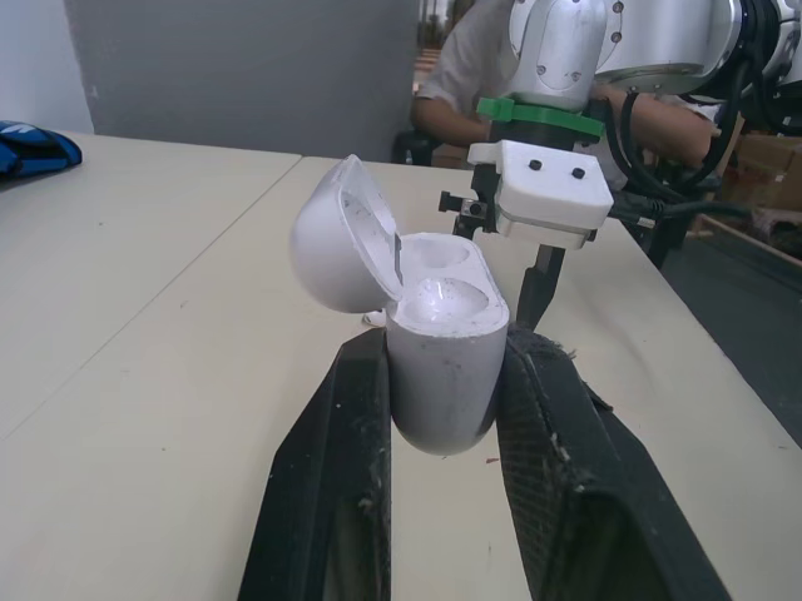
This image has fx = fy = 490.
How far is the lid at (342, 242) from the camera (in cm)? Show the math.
True size ≈ 2.3 cm
Edge pixels: (317, 188), (374, 309)
Apparent size = sqrt((374 - 317)^2 + (309 - 188)^2) = 134 px
Depth = focal length * true size / apparent size = 490 * 2.3 / 134 = 8.4 cm
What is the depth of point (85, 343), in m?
0.273
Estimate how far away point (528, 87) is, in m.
0.255
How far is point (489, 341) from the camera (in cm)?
7.6
